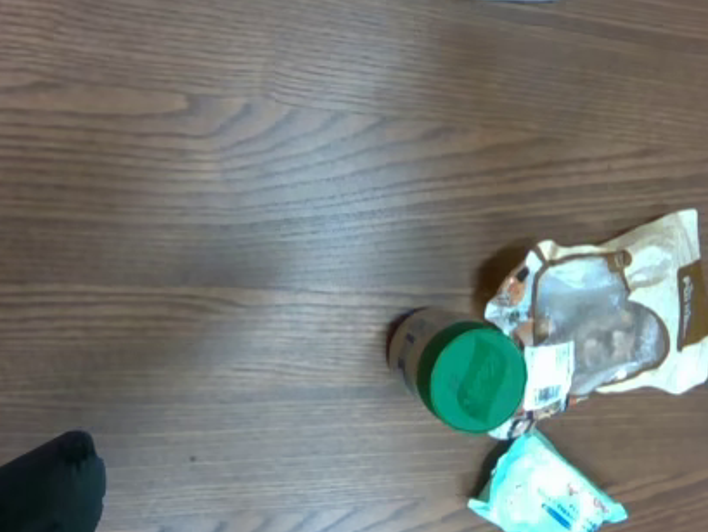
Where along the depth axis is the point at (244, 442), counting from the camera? Looks like 38.9 cm.
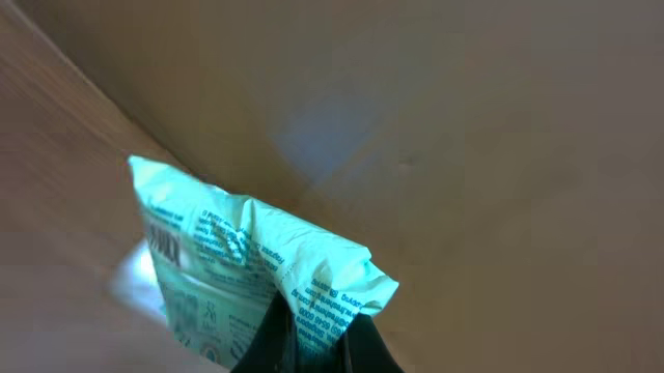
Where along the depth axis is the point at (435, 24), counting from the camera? Looks like 23.7 cm.
